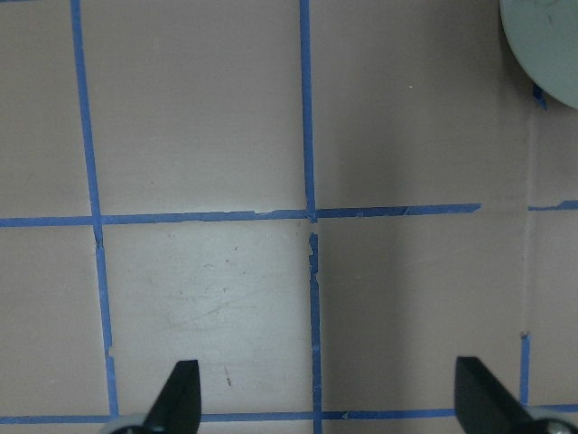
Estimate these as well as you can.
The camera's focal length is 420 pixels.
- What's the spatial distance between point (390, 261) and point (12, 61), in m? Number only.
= 0.462
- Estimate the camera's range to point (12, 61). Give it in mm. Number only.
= 443
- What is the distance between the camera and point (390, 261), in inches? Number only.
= 18.5
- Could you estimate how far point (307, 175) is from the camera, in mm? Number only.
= 457
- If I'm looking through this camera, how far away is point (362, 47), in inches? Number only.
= 17.3
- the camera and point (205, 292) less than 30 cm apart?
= no
